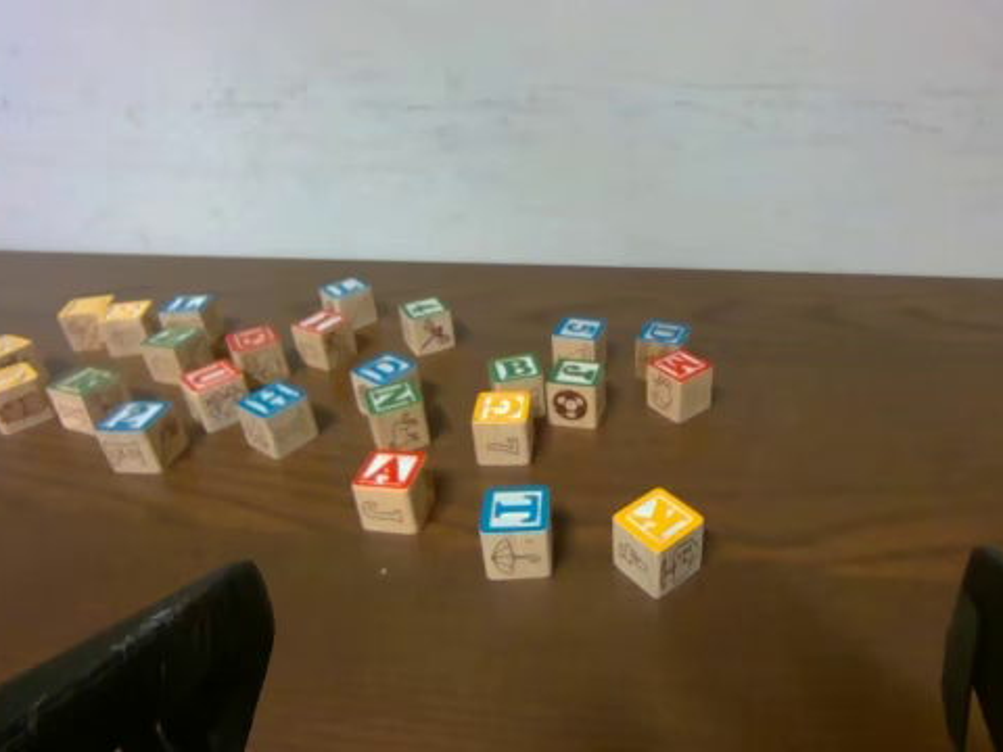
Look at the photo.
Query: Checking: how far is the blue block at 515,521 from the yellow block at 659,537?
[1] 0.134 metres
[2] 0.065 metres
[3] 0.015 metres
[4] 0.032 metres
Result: [2]
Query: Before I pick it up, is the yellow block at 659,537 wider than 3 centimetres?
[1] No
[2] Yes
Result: [2]
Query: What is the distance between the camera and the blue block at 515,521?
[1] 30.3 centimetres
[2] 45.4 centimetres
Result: [1]
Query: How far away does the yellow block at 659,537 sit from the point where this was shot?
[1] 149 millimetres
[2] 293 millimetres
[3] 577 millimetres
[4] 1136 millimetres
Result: [2]
